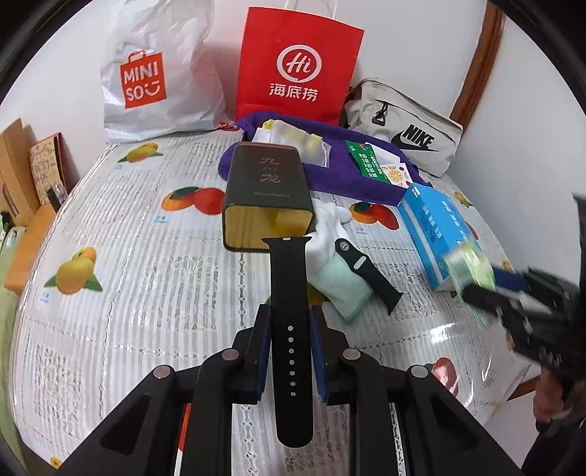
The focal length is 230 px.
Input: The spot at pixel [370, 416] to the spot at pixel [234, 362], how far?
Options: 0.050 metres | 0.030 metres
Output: 0.050 metres
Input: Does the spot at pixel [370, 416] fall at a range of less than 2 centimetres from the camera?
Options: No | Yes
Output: No
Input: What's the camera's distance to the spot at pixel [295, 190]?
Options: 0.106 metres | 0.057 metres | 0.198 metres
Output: 0.198 metres
